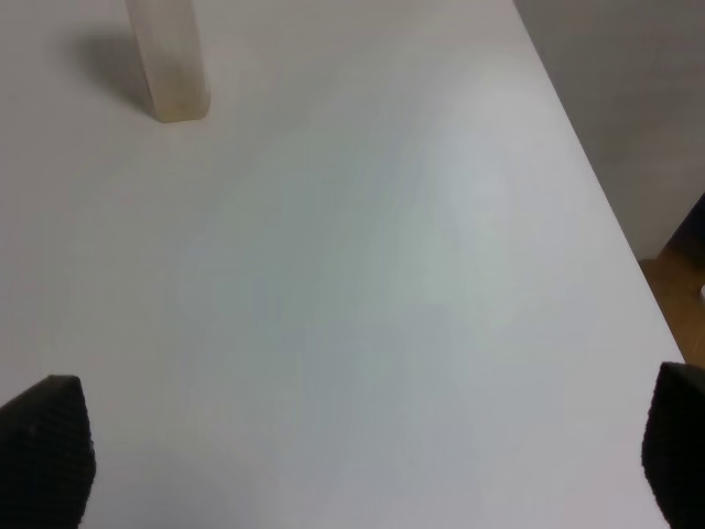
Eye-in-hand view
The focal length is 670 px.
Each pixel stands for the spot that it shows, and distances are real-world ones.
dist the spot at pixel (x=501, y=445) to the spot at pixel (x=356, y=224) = 0.17 m
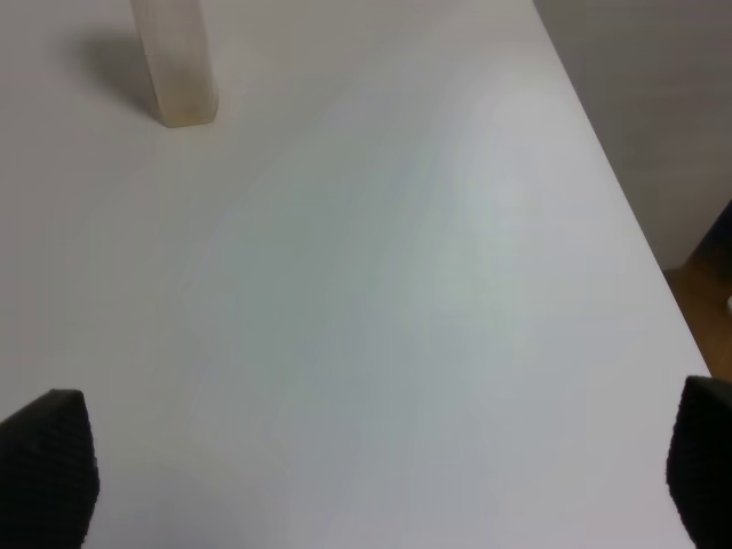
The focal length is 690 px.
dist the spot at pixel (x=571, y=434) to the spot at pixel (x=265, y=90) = 0.33 m
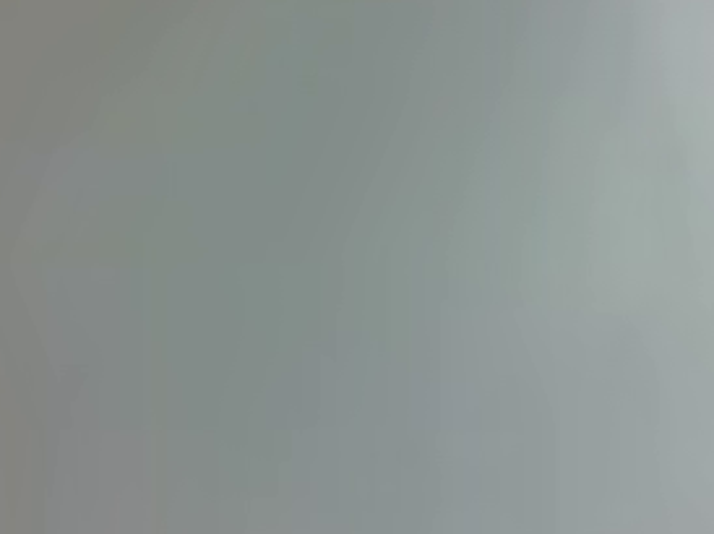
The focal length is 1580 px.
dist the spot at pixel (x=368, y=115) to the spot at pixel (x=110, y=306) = 0.09 m
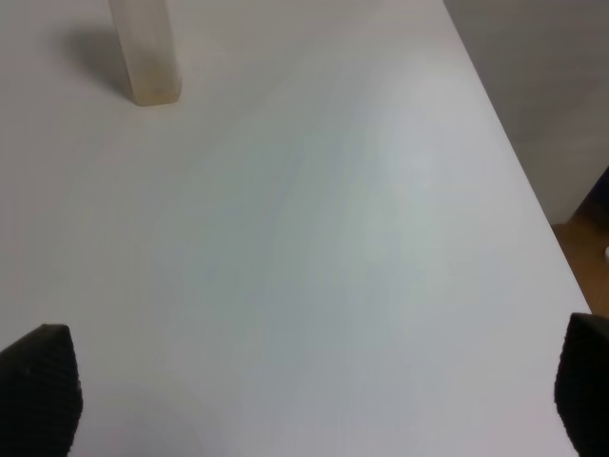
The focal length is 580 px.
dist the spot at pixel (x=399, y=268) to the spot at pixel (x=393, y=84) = 0.21 m
